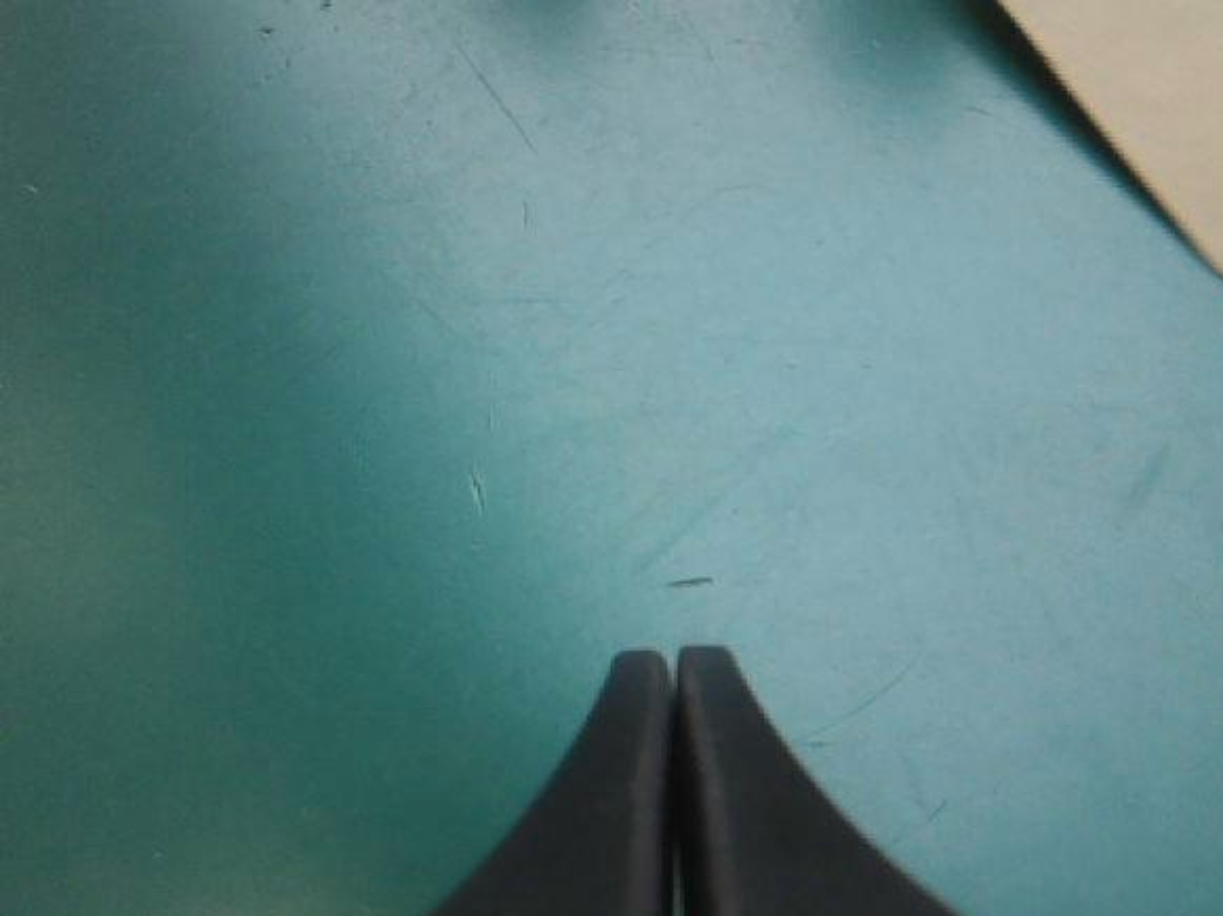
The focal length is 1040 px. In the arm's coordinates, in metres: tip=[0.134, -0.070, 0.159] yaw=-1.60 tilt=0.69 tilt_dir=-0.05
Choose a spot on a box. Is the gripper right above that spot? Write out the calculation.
Box: at (1221, 129)
Going straight down, the gripper lands at: (670, 762)
Offset right in the picture ≈ 0.134 m
Offset up in the picture ≈ 0.139 m
Picture right, in the arm's axes = (cos(yaw), sin(yaw)) = (cos(-1.60), sin(-1.60)) = (-0.029, -1.000)
Picture up, in the arm's axes = (-sin(yaw), cos(yaw)) = (1.000, -0.029)
Move = offset right * picture right + offset up * picture up = 0.134 * (-0.029, -1.000) + 0.139 * (1.000, -0.029) = (0.135, -0.138) m
New position = tip + move = (0.134, -0.070) + (0.135, -0.138) = (0.269, -0.208) m
Length of the move = sqrt(0.135^2 + (-0.138)^2) = 0.193 m
Lined up (within 0.02 m)? 0.193 >= 0.02, so no
